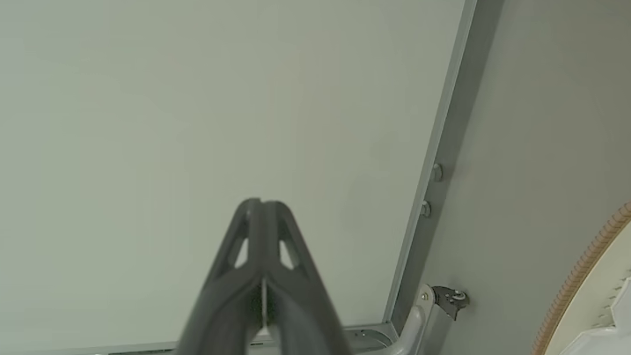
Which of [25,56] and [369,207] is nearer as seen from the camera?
[25,56]

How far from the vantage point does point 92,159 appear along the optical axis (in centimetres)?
68.5

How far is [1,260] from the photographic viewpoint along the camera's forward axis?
732 mm

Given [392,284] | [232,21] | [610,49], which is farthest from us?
[392,284]

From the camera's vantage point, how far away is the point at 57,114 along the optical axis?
0.63 meters

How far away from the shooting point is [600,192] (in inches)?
23.45

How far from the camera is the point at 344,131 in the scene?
78.8cm

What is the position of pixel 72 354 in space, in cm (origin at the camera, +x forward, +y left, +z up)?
(89.3, 53.8, -39.7)

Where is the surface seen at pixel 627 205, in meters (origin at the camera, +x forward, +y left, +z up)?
(0.398, -0.257, -0.023)

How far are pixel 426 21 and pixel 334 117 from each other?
208 millimetres

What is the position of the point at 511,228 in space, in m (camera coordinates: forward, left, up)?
(0.756, -0.313, -0.083)

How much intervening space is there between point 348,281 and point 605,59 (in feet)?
2.03

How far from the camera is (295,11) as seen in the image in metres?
0.66

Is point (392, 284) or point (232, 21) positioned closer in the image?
point (232, 21)

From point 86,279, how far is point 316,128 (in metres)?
0.54

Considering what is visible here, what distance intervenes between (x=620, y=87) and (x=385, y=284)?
60.6cm

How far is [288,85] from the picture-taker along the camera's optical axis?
2.361ft

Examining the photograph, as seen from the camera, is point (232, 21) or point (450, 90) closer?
point (232, 21)

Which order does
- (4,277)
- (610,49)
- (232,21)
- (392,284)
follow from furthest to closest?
(392,284)
(4,277)
(232,21)
(610,49)

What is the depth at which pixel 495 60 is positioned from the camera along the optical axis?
78.0cm

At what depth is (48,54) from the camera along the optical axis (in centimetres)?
58.8

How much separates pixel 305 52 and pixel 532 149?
37.4 cm

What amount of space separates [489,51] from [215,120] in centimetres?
48.5
